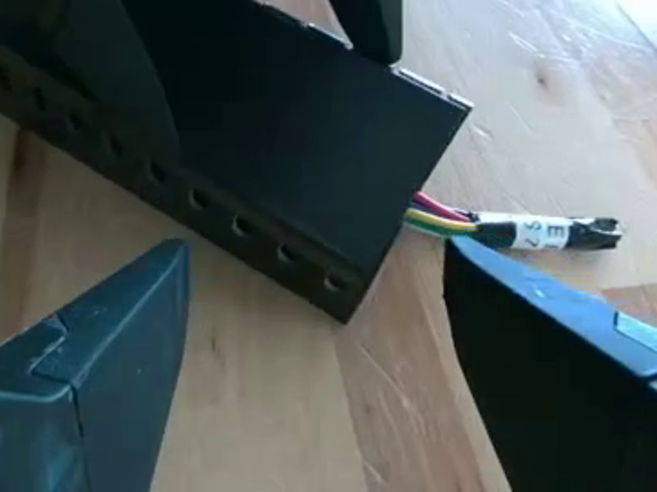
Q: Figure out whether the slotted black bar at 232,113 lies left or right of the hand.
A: Left
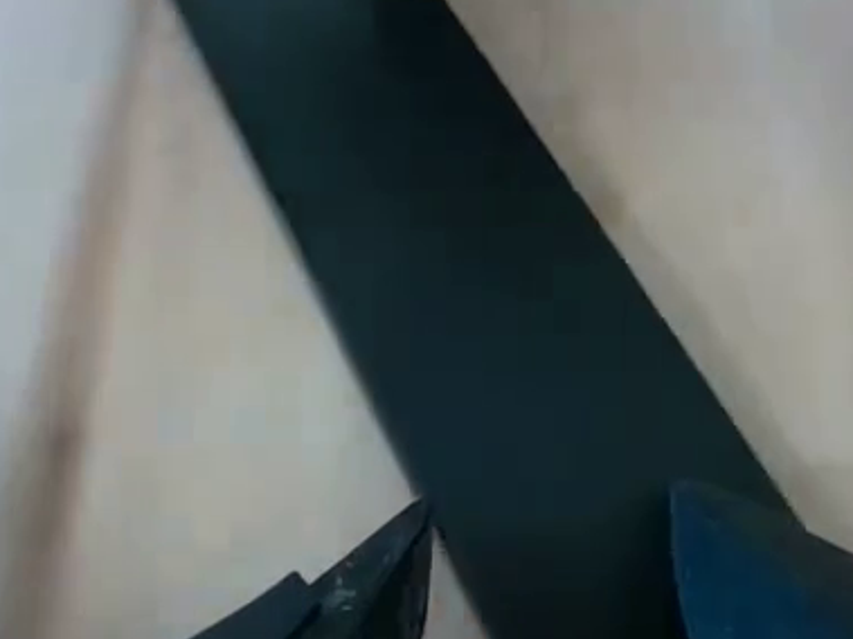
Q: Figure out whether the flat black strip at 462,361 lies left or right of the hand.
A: Left
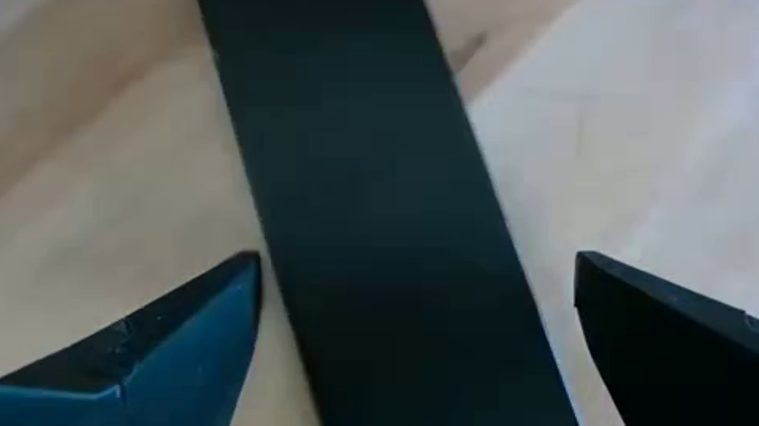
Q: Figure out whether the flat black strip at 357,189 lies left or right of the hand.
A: Left
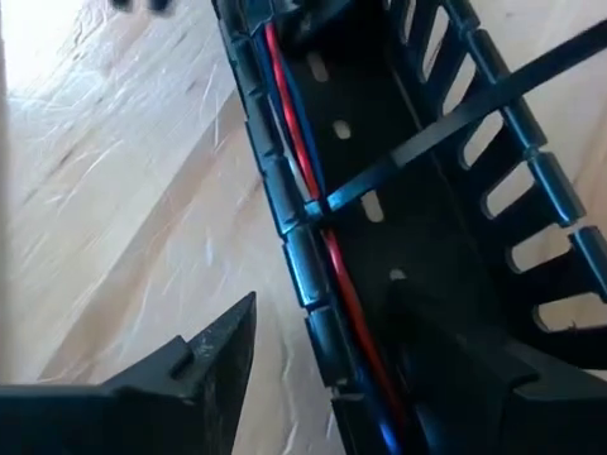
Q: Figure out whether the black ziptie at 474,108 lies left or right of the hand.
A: Right
